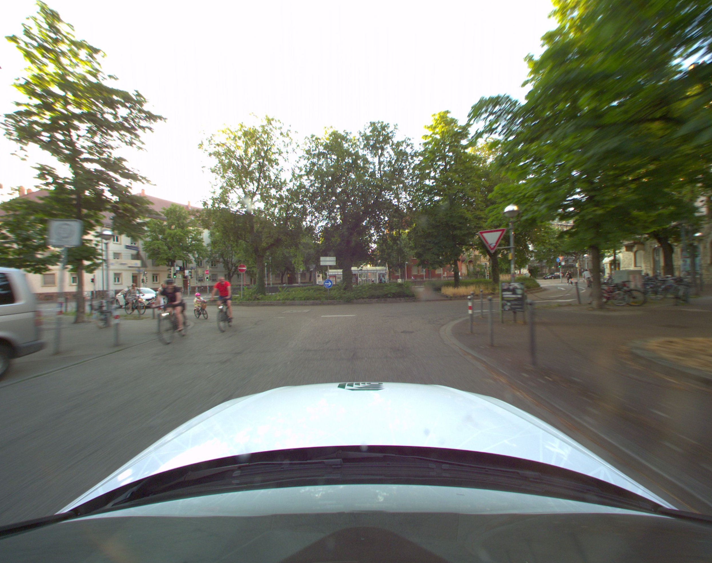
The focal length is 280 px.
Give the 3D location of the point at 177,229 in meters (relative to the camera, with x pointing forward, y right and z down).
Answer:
(47.69, -30.88, -8.88)

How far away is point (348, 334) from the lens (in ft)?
24.7

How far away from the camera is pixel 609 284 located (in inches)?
484

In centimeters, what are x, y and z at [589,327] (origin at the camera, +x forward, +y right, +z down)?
(731, 617, 120)

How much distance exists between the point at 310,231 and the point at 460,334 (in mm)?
15475

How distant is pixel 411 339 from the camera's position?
6602 millimetres

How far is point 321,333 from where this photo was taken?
25.2ft

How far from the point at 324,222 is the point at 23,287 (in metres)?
17.4

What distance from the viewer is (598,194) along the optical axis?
8141 millimetres

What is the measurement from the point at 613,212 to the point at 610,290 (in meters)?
5.14

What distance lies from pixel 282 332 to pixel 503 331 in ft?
20.0

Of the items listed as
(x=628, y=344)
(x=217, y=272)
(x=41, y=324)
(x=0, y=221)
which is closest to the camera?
(x=628, y=344)

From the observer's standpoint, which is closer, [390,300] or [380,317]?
[380,317]

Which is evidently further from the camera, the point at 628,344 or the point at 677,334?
the point at 677,334

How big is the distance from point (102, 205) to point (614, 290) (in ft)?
69.4

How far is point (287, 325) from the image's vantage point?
9201 mm

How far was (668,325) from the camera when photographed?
7.32m

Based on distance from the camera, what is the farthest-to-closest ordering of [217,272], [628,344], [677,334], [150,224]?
1. [217,272]
2. [150,224]
3. [677,334]
4. [628,344]

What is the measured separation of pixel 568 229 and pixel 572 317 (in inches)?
157

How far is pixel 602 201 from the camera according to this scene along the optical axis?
916cm

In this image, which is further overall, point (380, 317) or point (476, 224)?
point (476, 224)

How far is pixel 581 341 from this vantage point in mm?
5773

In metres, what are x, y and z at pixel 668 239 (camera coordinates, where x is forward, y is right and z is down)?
(23.37, 26.54, -3.54)
